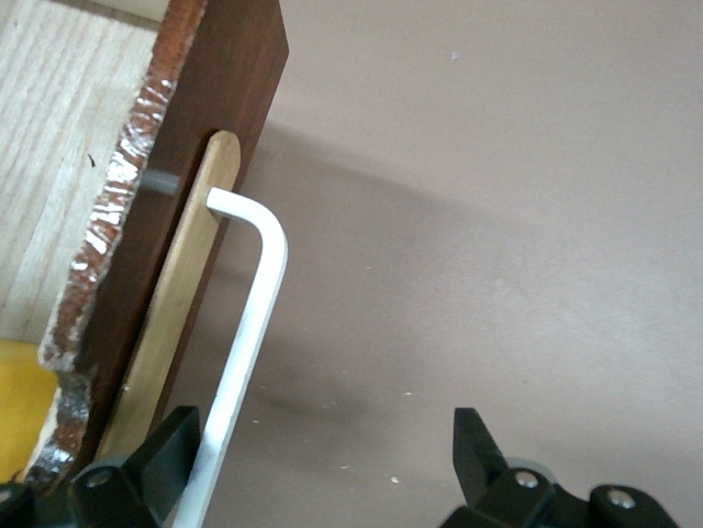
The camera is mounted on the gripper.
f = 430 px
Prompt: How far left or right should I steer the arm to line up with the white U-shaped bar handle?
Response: Left 1.3 inches.

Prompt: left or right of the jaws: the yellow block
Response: Left.

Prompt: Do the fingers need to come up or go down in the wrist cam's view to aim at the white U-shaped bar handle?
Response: Up.

